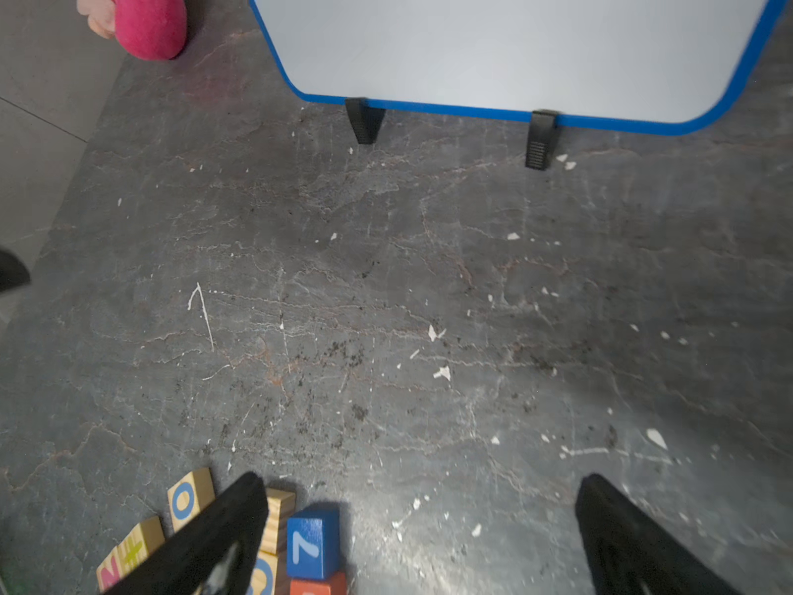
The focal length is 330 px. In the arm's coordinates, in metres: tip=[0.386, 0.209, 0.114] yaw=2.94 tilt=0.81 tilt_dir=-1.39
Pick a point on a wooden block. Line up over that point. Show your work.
Wooden block: pixel (280, 499)
Spot straight below the gripper: (494, 445)
Gap right in the image ≈ -0.139 m
Gap up in the image ≈ -0.036 m
Image right, in the arm's axes = (cos(yaw), sin(yaw)) = (cos(2.94), sin(2.94)) = (-0.980, 0.200)
Image up, in the arm's axes = (-sin(yaw), cos(yaw)) = (-0.200, -0.980)
Move = gap right · image right + gap up · image up = -0.139 · (-0.980, 0.200) + (-0.036) · (-0.200, -0.980) = (0.143, 0.007) m
New position = tip + move = (0.386, 0.209) + (0.143, 0.007) = (0.529, 0.216) m
Length of the move = √(0.143² + 0.007²) = 0.143 m
Already lined up (within 0.02 m)? 0.143 ≥ 0.02, so no
